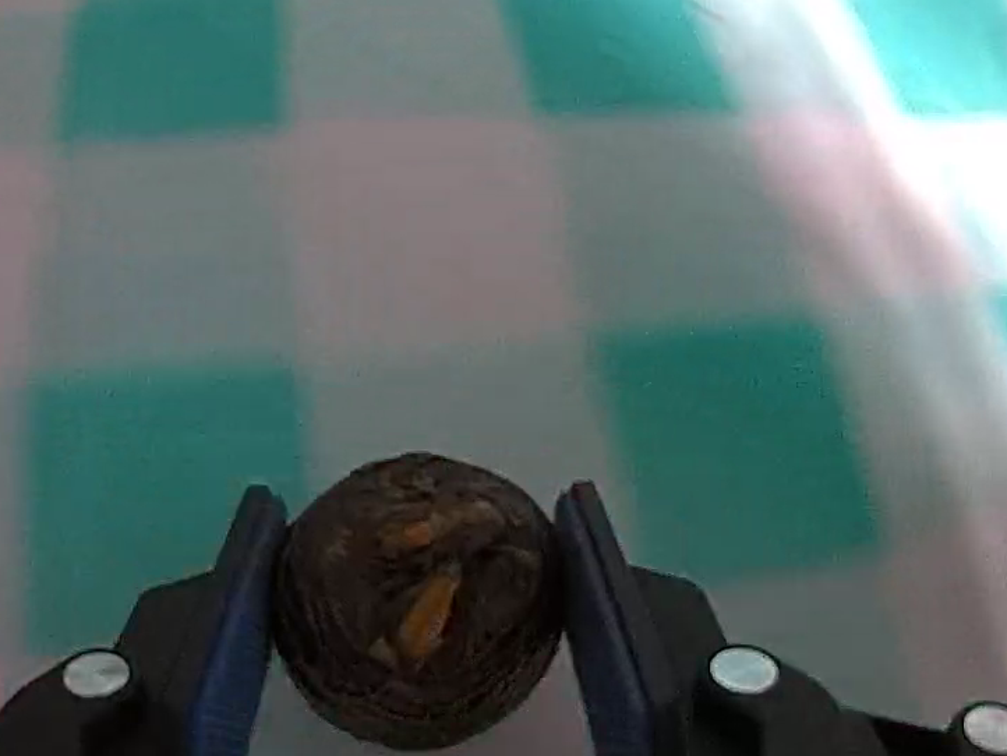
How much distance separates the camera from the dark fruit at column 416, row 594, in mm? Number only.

98

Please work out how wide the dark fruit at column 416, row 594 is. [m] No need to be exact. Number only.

0.04

